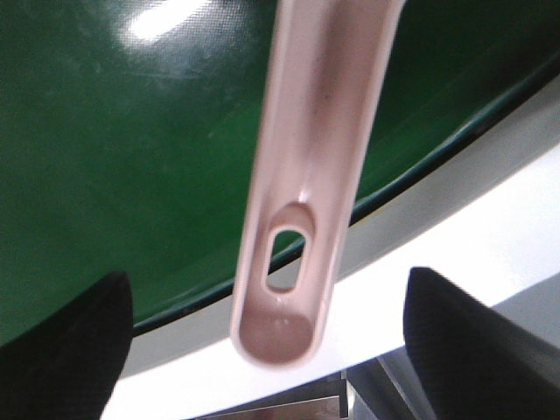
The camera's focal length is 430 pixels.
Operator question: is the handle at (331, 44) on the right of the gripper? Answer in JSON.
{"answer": true}
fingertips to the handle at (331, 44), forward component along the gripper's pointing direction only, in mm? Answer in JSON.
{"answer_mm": 21}
